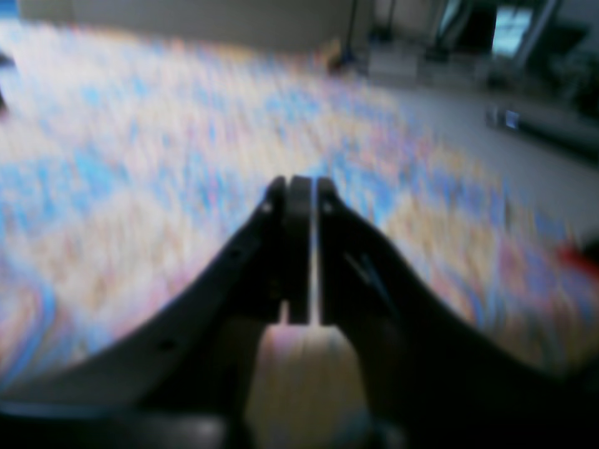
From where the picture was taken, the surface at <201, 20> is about 30 inches away.
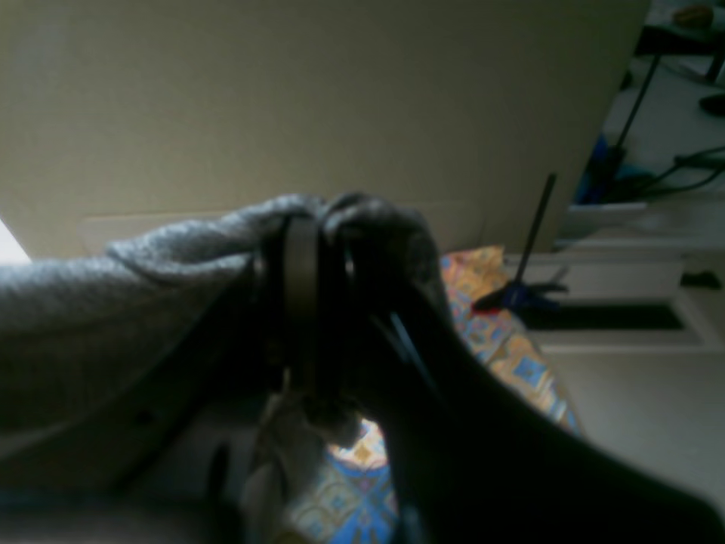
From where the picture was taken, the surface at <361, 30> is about 15 inches away.
